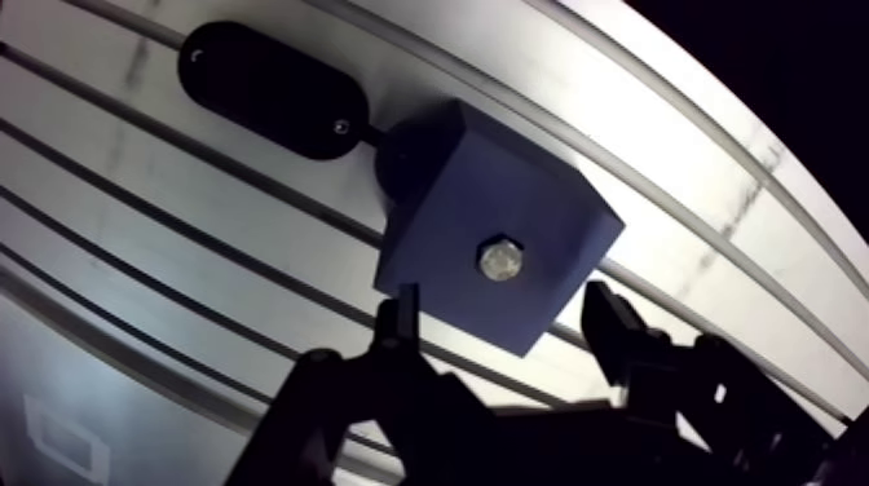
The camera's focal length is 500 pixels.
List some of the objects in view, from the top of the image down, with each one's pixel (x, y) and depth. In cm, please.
1. black oval plastic part: [294, 100]; 22.2 cm
2. blue block with bolt: [497, 233]; 18.6 cm

